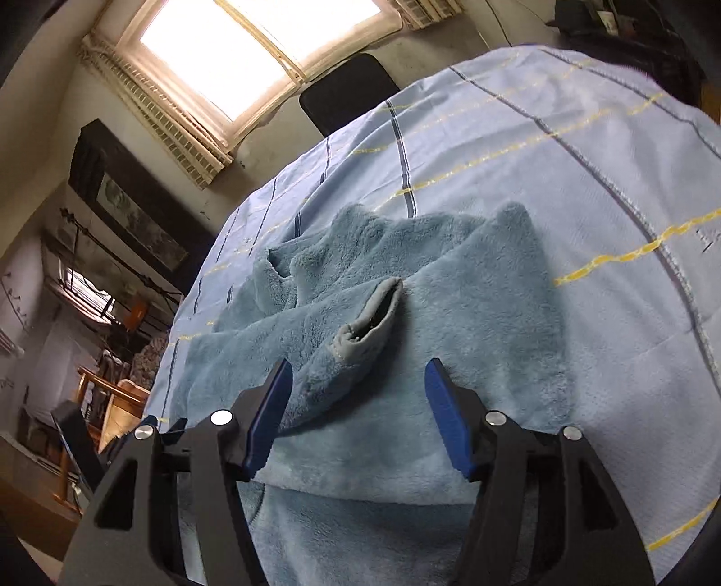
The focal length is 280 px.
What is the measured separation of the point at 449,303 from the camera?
0.136 meters

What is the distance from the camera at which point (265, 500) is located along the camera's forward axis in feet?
0.470

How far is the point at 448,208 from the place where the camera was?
0.692 ft

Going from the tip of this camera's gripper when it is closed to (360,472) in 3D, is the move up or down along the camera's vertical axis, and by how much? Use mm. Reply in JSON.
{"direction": "down", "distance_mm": 45}

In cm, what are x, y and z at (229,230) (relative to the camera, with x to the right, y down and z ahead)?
(-32.2, -16.5, 63.8)

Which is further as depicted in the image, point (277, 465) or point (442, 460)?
point (277, 465)

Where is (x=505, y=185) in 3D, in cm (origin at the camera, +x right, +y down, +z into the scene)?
(11.8, -8.8, 18.5)

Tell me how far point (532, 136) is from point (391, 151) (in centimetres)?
19.6

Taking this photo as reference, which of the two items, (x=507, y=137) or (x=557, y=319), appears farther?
(x=507, y=137)

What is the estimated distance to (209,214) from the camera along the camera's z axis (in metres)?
1.568

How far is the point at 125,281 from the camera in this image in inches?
70.54

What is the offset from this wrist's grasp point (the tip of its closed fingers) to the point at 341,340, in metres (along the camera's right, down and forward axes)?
(-0.009, -0.016, 0.001)

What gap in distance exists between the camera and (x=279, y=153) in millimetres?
1285

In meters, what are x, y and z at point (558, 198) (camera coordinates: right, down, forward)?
(0.141, -0.068, 0.148)

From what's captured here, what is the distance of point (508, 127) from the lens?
0.221 metres

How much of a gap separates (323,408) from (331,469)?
1.32 inches

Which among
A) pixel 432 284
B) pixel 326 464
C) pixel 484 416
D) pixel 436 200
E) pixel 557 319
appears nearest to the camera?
pixel 484 416

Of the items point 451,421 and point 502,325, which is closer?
point 451,421

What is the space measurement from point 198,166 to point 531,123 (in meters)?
1.447

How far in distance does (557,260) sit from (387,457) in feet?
0.457

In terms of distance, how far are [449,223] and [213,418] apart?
0.173 m

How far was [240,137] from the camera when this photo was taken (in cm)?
121.2

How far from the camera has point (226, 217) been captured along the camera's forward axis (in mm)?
1581

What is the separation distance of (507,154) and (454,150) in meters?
0.065

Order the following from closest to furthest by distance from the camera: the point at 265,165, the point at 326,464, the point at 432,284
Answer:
1. the point at 326,464
2. the point at 432,284
3. the point at 265,165

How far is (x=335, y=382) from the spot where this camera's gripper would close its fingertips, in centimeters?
1.3

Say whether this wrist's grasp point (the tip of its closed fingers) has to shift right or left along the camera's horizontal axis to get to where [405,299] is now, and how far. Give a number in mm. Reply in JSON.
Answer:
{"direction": "right", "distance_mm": 25}
